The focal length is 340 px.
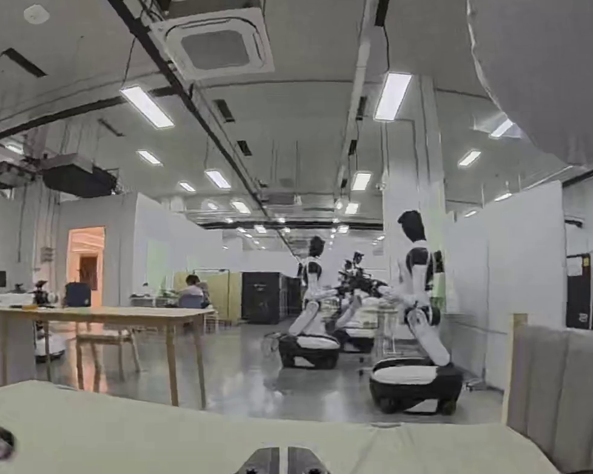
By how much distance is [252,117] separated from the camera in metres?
8.214

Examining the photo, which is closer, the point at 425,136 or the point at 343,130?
the point at 425,136

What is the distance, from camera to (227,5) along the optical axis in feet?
8.712

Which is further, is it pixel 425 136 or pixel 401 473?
pixel 425 136

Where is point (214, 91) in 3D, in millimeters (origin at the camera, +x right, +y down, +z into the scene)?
(-1738, -3236, 7089)

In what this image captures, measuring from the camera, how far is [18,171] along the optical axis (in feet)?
19.419

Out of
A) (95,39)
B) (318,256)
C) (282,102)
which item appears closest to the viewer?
(318,256)

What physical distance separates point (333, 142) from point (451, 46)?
4.375 m

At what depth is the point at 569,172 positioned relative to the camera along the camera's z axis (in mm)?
6747

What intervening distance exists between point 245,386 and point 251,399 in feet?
1.514

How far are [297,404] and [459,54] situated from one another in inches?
243.22

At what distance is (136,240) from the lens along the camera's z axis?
275.60 inches

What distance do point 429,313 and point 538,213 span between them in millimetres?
1231

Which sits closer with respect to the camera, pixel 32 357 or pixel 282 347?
pixel 32 357

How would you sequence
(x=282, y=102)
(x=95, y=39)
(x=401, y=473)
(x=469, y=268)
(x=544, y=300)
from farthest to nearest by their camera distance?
(x=282, y=102) > (x=95, y=39) > (x=469, y=268) > (x=544, y=300) > (x=401, y=473)

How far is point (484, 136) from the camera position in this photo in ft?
24.480

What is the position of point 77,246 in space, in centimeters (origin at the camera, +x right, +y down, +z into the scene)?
(-516.7, 1.6, 714.1)

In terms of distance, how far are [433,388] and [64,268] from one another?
7.930 meters

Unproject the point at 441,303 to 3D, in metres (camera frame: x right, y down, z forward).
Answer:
(1.487, 0.636, 3.265)

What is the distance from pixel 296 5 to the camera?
4.574 metres

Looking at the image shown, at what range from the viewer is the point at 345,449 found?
792 millimetres

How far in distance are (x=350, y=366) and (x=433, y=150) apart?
4.326m

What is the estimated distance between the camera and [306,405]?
2.472 m
